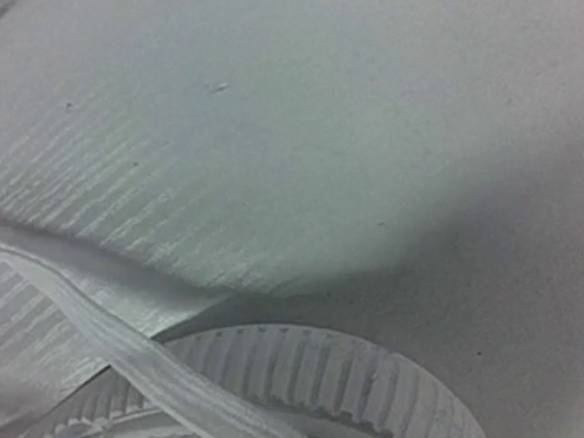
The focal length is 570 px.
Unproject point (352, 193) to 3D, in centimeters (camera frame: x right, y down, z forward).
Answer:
(1.4, -0.6, 13.4)

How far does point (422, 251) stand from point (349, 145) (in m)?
0.030

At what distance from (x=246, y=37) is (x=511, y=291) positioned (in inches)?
3.53

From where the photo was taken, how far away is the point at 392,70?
132 mm

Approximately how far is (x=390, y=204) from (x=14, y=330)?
106 mm

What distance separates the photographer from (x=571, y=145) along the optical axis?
0.129 m

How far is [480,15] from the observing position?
130 mm

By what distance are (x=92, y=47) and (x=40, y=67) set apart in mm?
16

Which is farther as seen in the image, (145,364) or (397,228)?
(397,228)

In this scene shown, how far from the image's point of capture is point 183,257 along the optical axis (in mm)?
138

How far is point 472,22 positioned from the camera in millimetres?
130

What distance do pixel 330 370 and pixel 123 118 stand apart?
0.264 feet

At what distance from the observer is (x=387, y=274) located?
134mm

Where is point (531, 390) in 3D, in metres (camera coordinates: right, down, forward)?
(0.060, 0.044, 0.131)

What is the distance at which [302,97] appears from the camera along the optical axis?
0.441 ft

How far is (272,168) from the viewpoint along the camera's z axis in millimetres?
135

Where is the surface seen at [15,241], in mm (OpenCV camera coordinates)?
(-74, 6, 142)

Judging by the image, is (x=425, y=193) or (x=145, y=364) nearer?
(x=145, y=364)

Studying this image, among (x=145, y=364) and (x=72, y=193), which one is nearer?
(x=145, y=364)

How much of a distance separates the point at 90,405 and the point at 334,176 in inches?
2.97

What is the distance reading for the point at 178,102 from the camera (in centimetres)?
13.7
